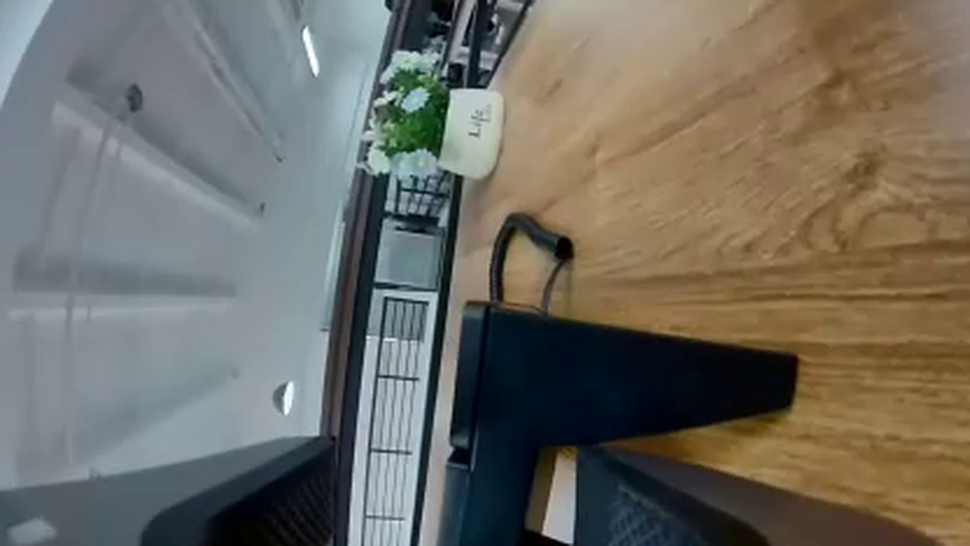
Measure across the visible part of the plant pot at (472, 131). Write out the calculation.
Actual size ≈ 12.2 cm
Opposite edges: (466, 177), (479, 89)
Apparent size = √((479 - 466)² + (177 - 89)²) = 89 px
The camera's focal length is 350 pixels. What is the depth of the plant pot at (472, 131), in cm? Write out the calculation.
Distance = focal length · actual size / apparent size = 350 · 12.2 / 89 = 48.0 cm
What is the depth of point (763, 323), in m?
0.10
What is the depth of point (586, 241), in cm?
22.3
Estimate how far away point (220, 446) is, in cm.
392.2
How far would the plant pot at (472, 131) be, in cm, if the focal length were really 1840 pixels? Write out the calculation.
Distance = focal length · actual size / apparent size = 1840 · 12.2 / 89 = 252.2 cm
